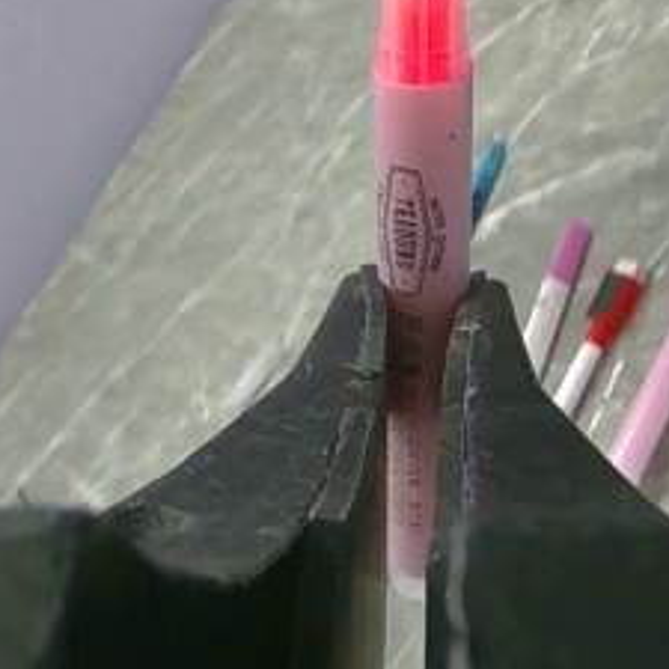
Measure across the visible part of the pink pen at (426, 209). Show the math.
Real size ≈ 1.0 cm
Edges: (379, 209), (471, 209)
Size in the image = 471 - 379 = 92 px
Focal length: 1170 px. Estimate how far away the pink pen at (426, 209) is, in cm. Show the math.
Distance = focal length · real size / size in the image = 1170 · 1.0 / 92 = 12.7 cm
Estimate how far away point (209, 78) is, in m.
0.853
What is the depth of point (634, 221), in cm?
52.3
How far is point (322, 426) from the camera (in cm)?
9.5
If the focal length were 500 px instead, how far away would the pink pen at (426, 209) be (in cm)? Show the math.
Distance = focal length · real size / size in the image = 500 · 1.0 / 92 = 5.4 cm
